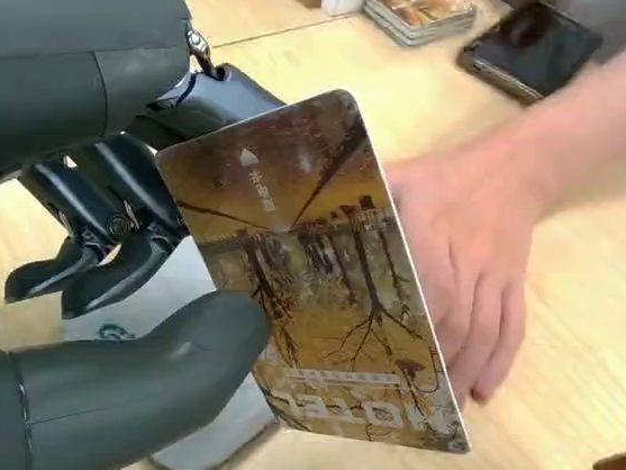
Query: What's the depth to the point at (x=448, y=328)? [centimetres]
Result: 19.4 centimeters
Query: For this image, determine the depth of the point at (x=364, y=88). [centimetres]
Result: 31.0 centimeters
Query: What is the depth value of the point at (x=471, y=362)? [centimetres]
Result: 19.4 centimeters
Query: More than 13 centimeters between the camera and the point at (x=552, y=165)? Answer yes or no.
Result: yes
Query: Range to the point at (x=497, y=270)? [centimetres]
Result: 21.2 centimeters
Query: The point at (x=510, y=252) is how far from the camera? [centimetres]
Result: 21.8 centimeters
